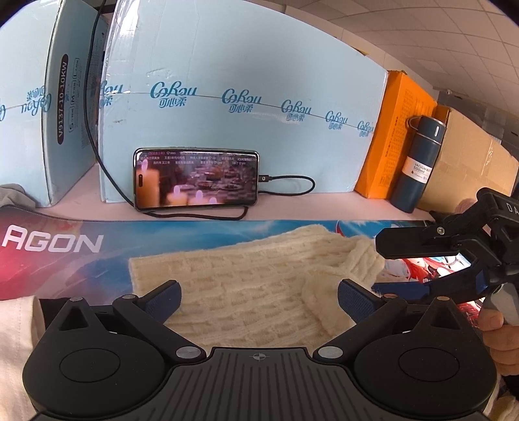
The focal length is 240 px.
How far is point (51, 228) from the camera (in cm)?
18.7
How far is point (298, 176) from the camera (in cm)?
34.9
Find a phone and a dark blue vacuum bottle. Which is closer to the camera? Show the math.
Phone: pixel (196, 177), depth ≈ 27.9 cm
Dark blue vacuum bottle: pixel (418, 161), depth ≈ 41.8 cm
Comparison: 27.9 < 41.8
Closer: phone
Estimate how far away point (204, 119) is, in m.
0.264
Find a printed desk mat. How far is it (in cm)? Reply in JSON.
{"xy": [52, 246], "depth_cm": 17.1}
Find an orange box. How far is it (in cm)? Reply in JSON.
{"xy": [399, 135], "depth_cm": 42.7}
